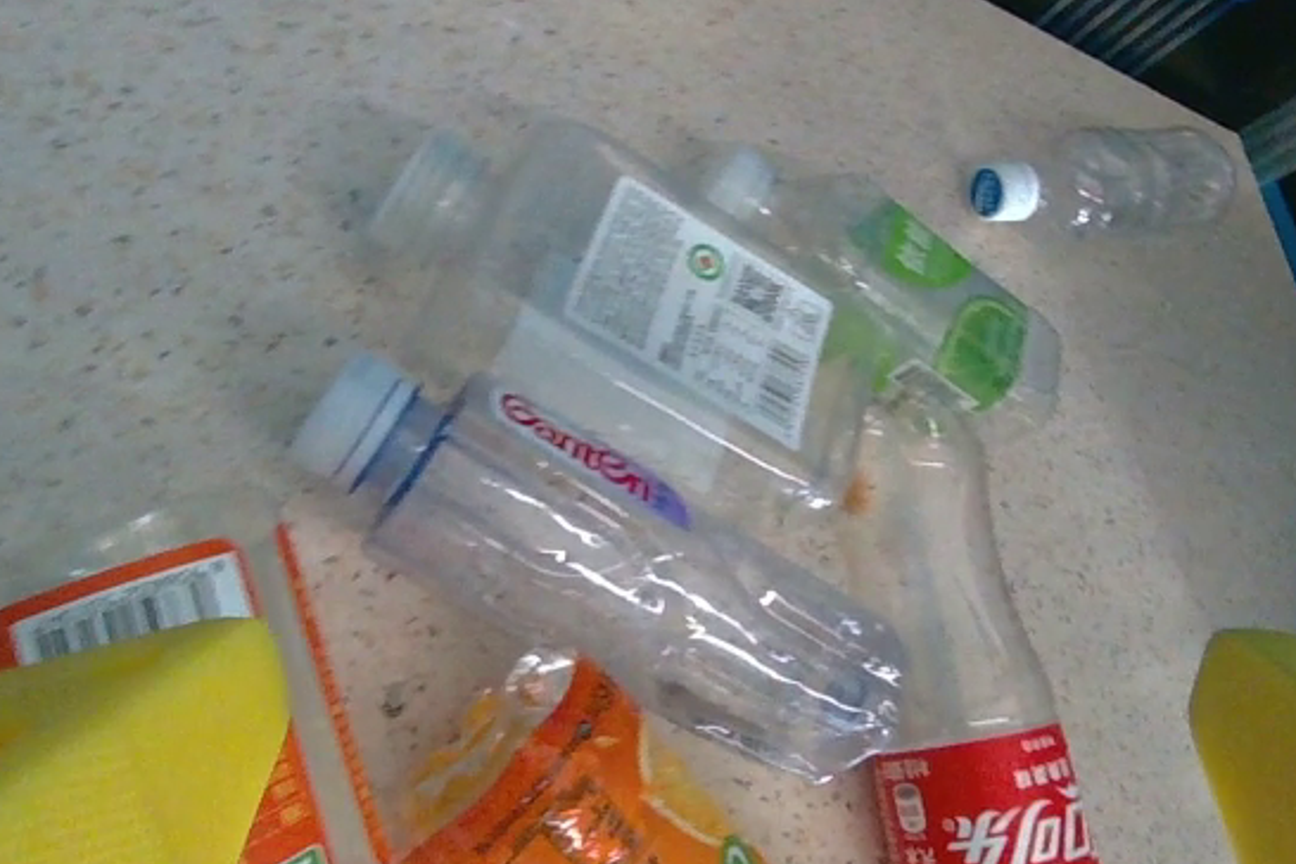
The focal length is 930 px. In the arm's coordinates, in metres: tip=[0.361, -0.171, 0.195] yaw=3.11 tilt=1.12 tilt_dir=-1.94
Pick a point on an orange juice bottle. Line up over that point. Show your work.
Orange juice bottle: at (570, 822)
Where the gripper would land: (370, 777)
Offset right in the image ≈ 0.039 m
Offset up in the image ≈ -0.007 m
Image right, in the arm's axes = (cos(yaw), sin(yaw)) = (cos(3.11), sin(3.11)) = (-1.000, 0.032)
Image up, in the arm's axes = (-sin(yaw), cos(yaw)) = (-0.032, -1.000)
Move = offset right × image right + offset up × image up = 0.039 × (-1.000, 0.032) + (-0.007) × (-0.032, -1.000) = (-0.039, 0.008) m
Target = tip + move = (0.361, -0.171) + (-0.039, 0.008) = (0.322, -0.163) m
Length of the move = √((-0.039)² + 0.008²) = 0.040 m
Lined up before moving (within 0.02 m)? 0.040 ≥ 0.02, so no
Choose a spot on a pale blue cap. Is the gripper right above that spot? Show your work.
Pale blue cap: at (354, 421)
Where the gripper would land: (370, 777)
Offset right in the image ≈ -0.018 m
Offset up in the image ≈ 0.078 m
Image right, in the arm's axes = (cos(yaw), sin(yaw)) = (cos(3.11), sin(3.11)) = (-1.000, 0.032)
Image up, in the arm's axes = (-sin(yaw), cos(yaw)) = (-0.032, -1.000)
Move = offset right × image right + offset up × image up = -0.018 × (-1.000, 0.032) + 0.078 × (-0.032, -1.000) = (0.016, -0.079) m
Target = tip + move = (0.361, -0.171) + (0.016, -0.079) = (0.377, -0.250) m
Length of the move = √(0.016² + (-0.079)²) = 0.081 m
Lined up (within 0.02 m)? 0.081 ≥ 0.02, so no
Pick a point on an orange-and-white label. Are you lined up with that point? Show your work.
Orange-and-white label: at (143, 608)
Where the gripper would land: (370, 777)
Offset right in the image ≈ -0.051 m
Offset up in the image ≈ 0.023 m
Image right, in the arm's axes = (cos(yaw), sin(yaw)) = (cos(3.11), sin(3.11)) = (-1.000, 0.032)
Image up, in the arm's axes = (-sin(yaw), cos(yaw)) = (-0.032, -1.000)
Move = offset right × image right + offset up × image up = -0.051 × (-1.000, 0.032) + 0.023 × (-0.032, -1.000) = (0.050, -0.025) m
Target = tip + move = (0.361, -0.171) + (0.050, -0.025) = (0.411, -0.196) m
Length of the move = √(0.050² + (-0.025)²) = 0.056 m
Lined up (within 0.02 m)? 0.056 ≥ 0.02, so no
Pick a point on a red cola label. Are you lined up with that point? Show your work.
Red cola label: at (962, 786)
Where the gripper would land: (370, 777)
Offset right in the image ≈ 0.168 m
Offset up in the image ≈ 0.008 m
Image right, in the arm's axes = (cos(yaw), sin(yaw)) = (cos(3.11), sin(3.11)) = (-1.000, 0.032)
Image up, in the arm's axes = (-sin(yaw), cos(yaw)) = (-0.032, -1.000)
Move = offset right × image right + offset up × image up = 0.168 × (-1.000, 0.032) + 0.008 × (-0.032, -1.000) = (-0.168, -0.003) m
Target = tip + move = (0.361, -0.171) + (-0.168, -0.003) = (0.193, -0.174) m
Length of the move = √((-0.168)² + (-0.003)²) = 0.168 m
Lined up (within 0.02 m)? 0.168 ≥ 0.02, so no
